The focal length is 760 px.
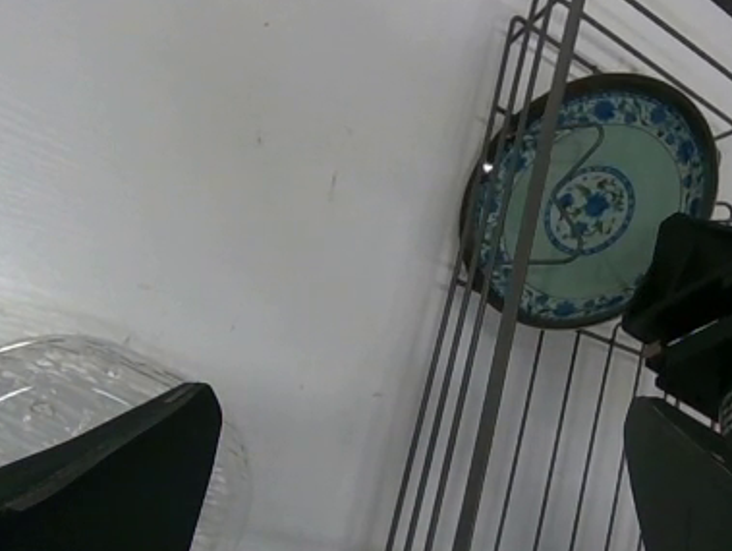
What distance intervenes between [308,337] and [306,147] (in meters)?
0.101

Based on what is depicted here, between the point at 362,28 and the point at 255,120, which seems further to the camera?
the point at 362,28

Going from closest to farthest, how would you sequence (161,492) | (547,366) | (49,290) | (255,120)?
(161,492)
(49,290)
(255,120)
(547,366)

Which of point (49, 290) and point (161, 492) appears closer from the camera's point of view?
point (161, 492)

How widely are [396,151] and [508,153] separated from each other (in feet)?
0.224

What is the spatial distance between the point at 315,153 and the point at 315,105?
0.026m

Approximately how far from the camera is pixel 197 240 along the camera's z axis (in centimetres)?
38.3

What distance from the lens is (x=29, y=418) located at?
342mm

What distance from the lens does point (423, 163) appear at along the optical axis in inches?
17.71

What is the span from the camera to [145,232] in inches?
14.63

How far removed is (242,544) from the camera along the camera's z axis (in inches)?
14.99

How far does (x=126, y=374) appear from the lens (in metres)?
0.362

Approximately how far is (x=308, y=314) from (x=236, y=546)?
123mm

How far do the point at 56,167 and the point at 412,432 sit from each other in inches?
8.94

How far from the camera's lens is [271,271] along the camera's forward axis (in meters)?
0.400

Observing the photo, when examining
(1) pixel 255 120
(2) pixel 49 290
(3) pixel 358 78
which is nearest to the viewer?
(2) pixel 49 290

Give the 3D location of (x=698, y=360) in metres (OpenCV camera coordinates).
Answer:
(0.126, 0.032, 0.276)

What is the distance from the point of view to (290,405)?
1.309 ft

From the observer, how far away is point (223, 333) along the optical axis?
38.6 centimetres

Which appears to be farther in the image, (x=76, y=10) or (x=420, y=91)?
(x=420, y=91)

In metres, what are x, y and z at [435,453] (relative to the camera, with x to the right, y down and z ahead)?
(0.041, 0.104, 0.438)

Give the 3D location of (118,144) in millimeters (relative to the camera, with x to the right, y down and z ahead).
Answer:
(-114, -61, 370)

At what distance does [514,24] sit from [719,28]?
0.727 feet
